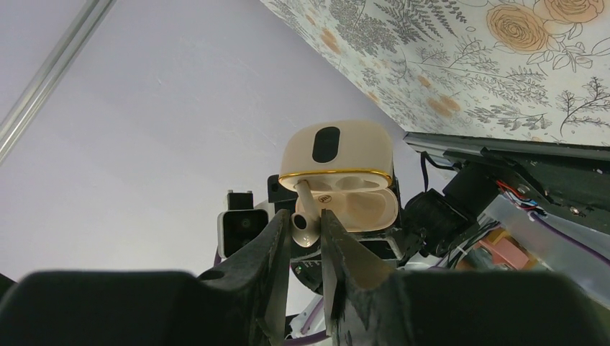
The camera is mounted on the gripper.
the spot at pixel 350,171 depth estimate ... 13.3 cm
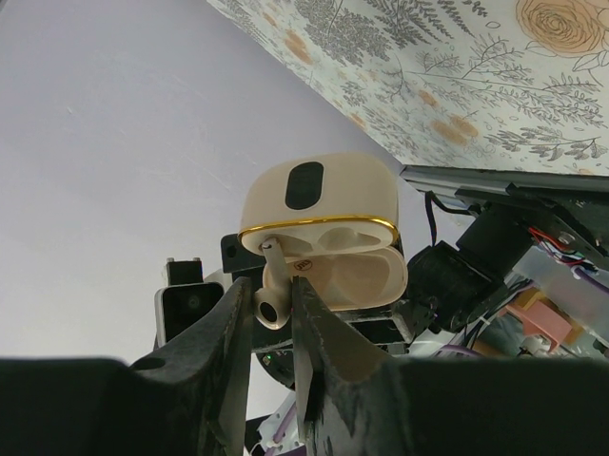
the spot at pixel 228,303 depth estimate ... 11.0 cm
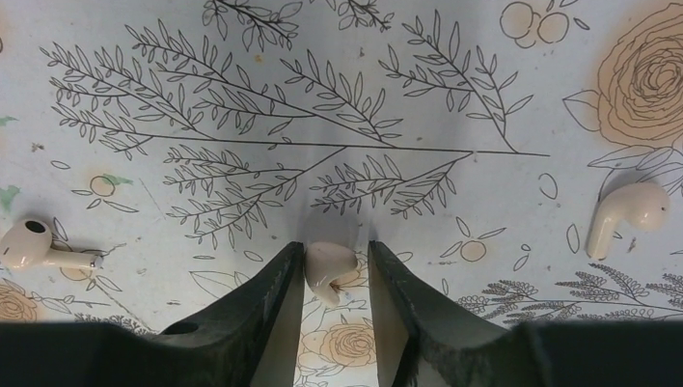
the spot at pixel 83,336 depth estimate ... 3.3 cm
